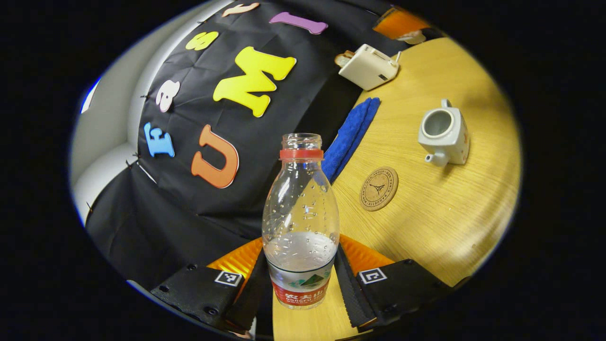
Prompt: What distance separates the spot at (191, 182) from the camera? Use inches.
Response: 24.1 inches

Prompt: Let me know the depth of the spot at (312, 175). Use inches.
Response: 3.7 inches

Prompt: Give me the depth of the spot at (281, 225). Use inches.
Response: 3.5 inches

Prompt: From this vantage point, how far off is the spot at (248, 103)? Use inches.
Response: 20.7 inches

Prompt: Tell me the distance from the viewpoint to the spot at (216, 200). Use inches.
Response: 24.7 inches

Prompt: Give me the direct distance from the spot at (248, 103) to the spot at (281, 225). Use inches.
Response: 23.7 inches

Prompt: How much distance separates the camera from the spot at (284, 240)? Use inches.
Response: 3.5 inches

